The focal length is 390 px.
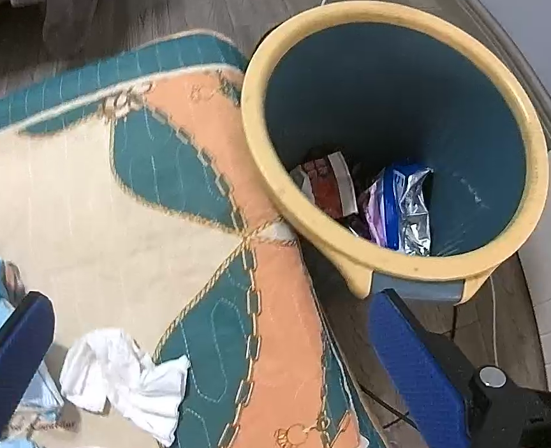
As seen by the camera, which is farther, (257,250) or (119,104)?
(119,104)

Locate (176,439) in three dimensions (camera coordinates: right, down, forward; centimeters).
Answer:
(-5.6, 13.5, 21.2)

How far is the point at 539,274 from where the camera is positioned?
464 millimetres

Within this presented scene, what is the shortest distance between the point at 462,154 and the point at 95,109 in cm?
37.6

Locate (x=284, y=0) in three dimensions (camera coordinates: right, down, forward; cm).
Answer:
(3.2, -45.4, 71.5)

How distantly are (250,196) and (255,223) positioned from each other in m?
0.021

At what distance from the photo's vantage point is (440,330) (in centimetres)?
48.0

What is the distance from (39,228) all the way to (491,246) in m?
0.337

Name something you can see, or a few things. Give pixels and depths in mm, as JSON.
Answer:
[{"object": "bin", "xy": [398, 206], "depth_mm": 446}]

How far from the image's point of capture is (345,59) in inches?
14.11

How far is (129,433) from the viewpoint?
0.216m

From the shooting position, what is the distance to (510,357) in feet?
1.525

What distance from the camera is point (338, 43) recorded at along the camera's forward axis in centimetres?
34.0

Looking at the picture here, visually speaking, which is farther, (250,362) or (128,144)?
(128,144)

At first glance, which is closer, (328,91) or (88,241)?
(88,241)

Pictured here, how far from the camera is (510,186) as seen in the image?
0.982 feet

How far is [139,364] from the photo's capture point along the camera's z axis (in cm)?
22.8

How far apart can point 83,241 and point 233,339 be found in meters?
0.134
